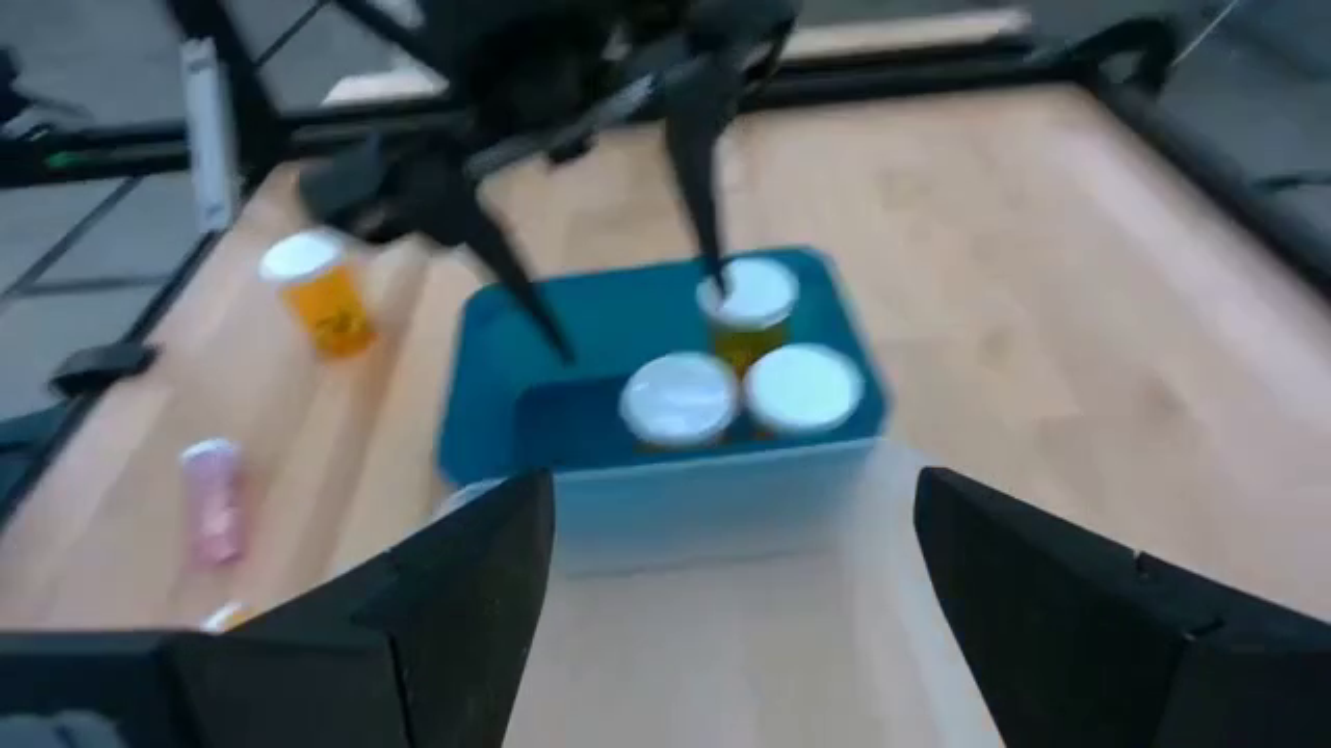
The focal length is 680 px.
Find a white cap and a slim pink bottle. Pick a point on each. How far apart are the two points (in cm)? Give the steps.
White cap: at (681, 393), depth ≈ 27.7 cm
Slim pink bottle: at (211, 460), depth ≈ 33.6 cm
Gap in the image plane ≈ 23.8 cm
Depth gap = 33.6 − 27.7 = 5.9 cm
Distance = √(gap in the image plane² + depth gap²) = √(23.8² + 5.9²) = 24.5 cm
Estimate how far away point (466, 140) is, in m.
0.231
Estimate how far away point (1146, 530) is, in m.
0.291
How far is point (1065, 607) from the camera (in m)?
0.071
